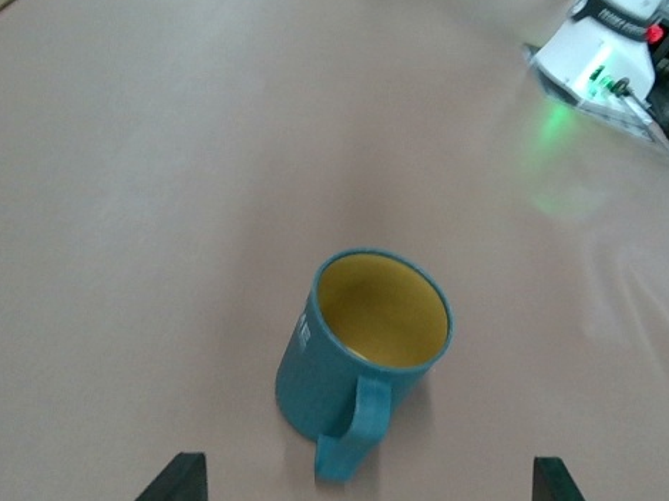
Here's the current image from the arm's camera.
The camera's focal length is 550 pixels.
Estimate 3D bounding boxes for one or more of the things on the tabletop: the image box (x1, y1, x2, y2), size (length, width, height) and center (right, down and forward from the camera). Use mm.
1. blue mug: [276, 248, 453, 482], [94, 78, 97], [6, 66, 319] mm

